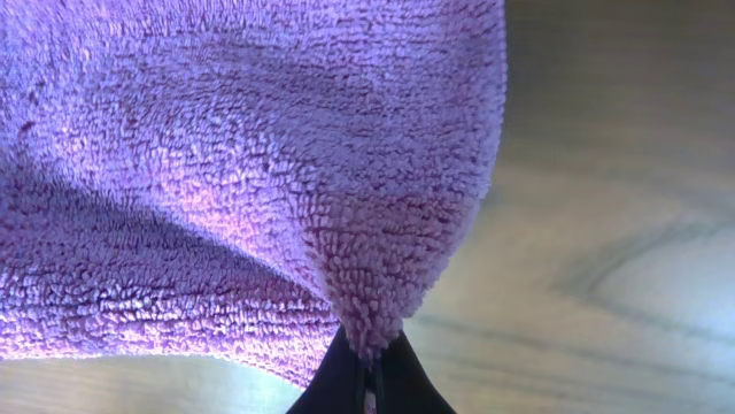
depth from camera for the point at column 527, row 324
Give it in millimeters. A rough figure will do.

162 mm, roughly.

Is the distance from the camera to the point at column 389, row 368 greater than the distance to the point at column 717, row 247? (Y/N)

N

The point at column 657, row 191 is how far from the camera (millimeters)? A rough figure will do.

136 mm, roughly.

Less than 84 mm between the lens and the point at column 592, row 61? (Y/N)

N

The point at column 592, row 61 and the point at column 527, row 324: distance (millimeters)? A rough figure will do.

Just about 108 mm.

